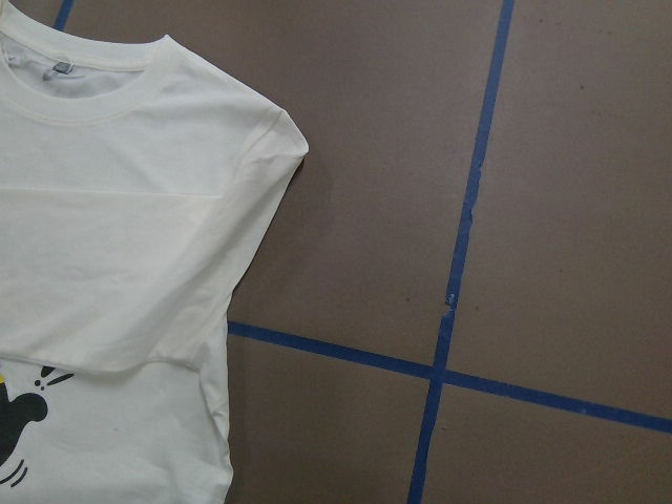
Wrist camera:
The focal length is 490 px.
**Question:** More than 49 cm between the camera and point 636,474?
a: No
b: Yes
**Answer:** a

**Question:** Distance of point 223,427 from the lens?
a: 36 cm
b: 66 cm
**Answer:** a

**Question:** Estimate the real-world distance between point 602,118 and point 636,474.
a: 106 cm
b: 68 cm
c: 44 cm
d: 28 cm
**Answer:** d

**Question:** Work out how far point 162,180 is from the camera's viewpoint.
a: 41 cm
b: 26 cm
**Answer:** a

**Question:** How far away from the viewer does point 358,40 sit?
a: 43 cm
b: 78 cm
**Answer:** a

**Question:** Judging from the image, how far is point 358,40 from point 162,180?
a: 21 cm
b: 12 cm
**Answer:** a

